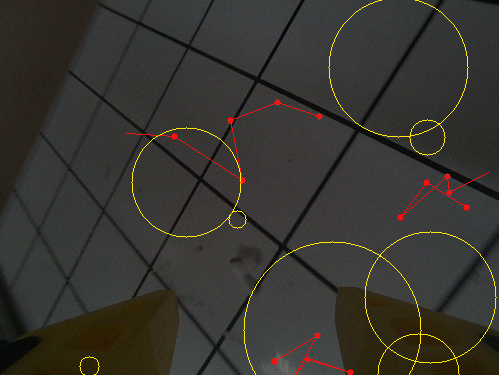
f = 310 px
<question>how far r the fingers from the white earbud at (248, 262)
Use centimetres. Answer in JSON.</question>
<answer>{"value_cm": 15.1}</answer>
